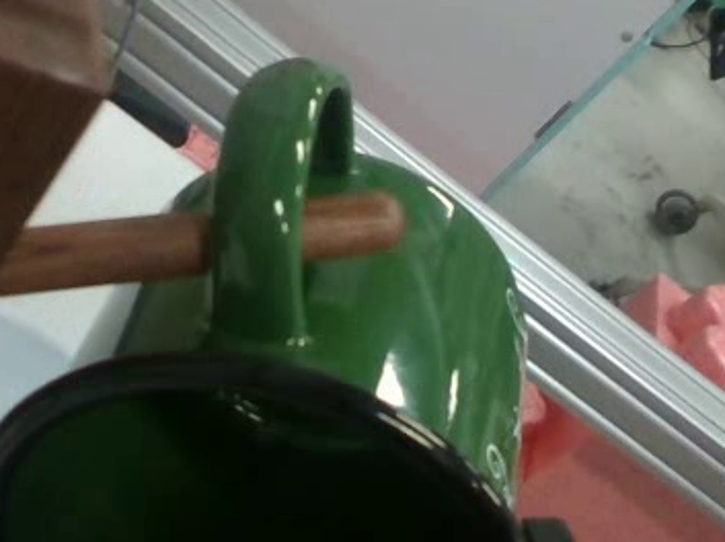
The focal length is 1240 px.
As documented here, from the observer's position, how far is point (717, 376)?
0.919 m

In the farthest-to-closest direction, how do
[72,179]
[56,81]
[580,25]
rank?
[580,25], [72,179], [56,81]

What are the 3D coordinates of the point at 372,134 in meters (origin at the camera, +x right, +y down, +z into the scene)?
(0.006, -0.088, 0.805)

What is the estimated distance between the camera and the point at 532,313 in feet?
2.715

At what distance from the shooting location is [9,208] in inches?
6.10

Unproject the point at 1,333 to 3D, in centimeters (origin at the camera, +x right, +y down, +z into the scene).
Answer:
(-14.1, 2.4, 47.8)

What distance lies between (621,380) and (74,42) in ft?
2.431

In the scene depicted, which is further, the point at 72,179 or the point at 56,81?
the point at 72,179

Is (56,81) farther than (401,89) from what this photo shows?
No

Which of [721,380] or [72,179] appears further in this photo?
[721,380]

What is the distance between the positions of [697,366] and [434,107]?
275mm

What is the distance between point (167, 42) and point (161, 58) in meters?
0.013

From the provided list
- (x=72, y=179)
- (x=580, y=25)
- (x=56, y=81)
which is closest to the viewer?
(x=56, y=81)

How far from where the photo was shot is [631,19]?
897 mm

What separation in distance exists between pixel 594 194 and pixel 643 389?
101.5 centimetres

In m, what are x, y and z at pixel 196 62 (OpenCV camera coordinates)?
(-0.103, -0.129, 0.776)

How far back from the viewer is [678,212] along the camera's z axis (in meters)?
1.841

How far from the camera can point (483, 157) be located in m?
0.974

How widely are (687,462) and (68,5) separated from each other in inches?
31.06

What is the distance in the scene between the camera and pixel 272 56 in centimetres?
80.5

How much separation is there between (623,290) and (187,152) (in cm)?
89.5

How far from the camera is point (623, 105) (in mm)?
2062

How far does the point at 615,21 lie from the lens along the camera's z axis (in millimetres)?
901
